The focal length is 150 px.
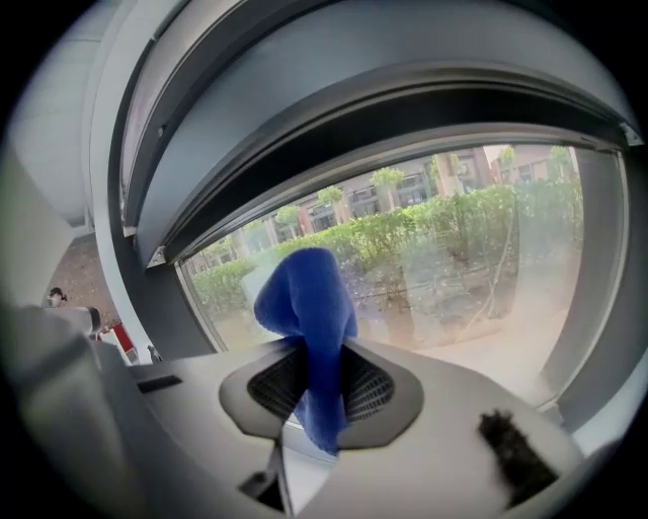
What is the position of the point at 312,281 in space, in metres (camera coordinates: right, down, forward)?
(-0.008, 0.014, 0.097)

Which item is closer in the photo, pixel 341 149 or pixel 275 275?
pixel 341 149

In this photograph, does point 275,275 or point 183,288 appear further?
point 183,288

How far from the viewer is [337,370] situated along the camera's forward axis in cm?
8.5

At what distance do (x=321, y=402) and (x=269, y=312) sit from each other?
0.239 ft

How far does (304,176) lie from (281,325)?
105 mm

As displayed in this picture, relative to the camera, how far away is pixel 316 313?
9.0 centimetres

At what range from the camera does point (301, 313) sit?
3.66 inches

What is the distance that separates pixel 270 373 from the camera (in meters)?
0.06

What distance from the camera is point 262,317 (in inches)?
4.29

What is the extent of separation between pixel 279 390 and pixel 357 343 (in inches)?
2.08

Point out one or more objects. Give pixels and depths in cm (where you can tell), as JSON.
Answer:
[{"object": "window glass", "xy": [461, 254]}, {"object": "blue cloth", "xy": [305, 302], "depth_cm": 9.4}]

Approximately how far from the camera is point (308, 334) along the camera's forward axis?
0.09 meters

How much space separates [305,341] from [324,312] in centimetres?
2.2

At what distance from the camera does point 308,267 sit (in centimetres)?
10.0

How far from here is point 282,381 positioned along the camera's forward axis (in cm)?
6.9

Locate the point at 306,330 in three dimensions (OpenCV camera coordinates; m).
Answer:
(-0.012, 0.044, 0.089)

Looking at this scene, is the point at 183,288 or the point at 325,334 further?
the point at 183,288
